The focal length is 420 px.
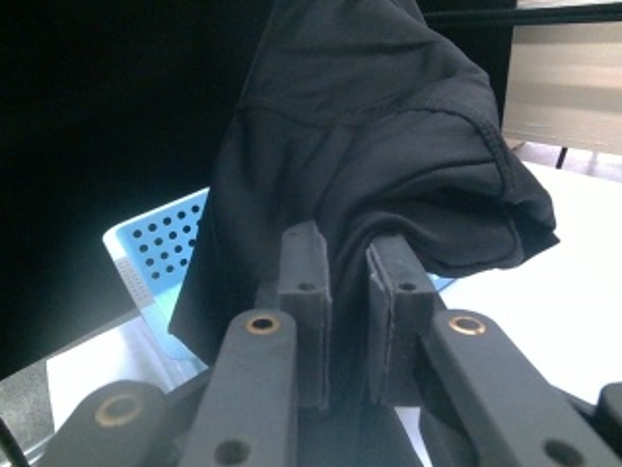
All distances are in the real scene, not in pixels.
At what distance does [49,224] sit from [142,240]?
623mm

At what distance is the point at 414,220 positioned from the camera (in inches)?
4.51

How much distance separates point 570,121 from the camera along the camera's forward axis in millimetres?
1514

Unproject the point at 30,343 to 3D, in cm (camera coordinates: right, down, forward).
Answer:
(-69.4, 27.2, 102.0)

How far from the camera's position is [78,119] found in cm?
81.3

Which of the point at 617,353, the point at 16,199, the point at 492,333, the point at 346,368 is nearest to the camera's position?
the point at 492,333

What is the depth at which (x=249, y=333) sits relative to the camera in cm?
6.8

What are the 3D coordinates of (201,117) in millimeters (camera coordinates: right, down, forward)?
(-245, -258, 937)

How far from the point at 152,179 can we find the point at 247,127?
84.6 cm

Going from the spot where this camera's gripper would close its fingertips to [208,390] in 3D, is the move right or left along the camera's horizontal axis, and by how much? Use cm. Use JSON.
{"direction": "left", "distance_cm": 2.0}

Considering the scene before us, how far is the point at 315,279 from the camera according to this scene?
83mm

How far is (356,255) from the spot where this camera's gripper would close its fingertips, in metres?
0.010

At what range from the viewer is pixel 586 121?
147.5 cm

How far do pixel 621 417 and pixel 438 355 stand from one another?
0.077 feet

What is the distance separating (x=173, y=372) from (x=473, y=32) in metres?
1.215

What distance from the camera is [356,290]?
0.323 feet

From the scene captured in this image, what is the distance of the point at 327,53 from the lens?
0.168m

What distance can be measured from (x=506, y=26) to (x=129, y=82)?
3.162ft

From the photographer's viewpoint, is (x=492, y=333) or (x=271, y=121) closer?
(x=492, y=333)

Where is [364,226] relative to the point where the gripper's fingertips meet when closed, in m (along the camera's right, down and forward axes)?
(0.007, -0.008, -0.006)

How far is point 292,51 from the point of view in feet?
0.565

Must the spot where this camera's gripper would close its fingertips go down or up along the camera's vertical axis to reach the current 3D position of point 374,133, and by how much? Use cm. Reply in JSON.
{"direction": "up", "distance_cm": 3.9}

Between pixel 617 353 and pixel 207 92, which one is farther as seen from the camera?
pixel 207 92

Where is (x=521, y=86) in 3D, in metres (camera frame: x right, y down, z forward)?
(0.783, -0.545, 1.579)

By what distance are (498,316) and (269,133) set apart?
0.248 meters

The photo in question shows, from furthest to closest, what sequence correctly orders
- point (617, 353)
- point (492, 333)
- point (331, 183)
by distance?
point (617, 353) → point (331, 183) → point (492, 333)
